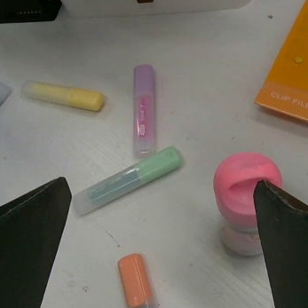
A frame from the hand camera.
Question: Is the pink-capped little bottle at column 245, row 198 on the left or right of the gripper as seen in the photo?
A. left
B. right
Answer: B.

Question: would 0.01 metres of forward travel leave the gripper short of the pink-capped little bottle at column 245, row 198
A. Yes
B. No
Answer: A.

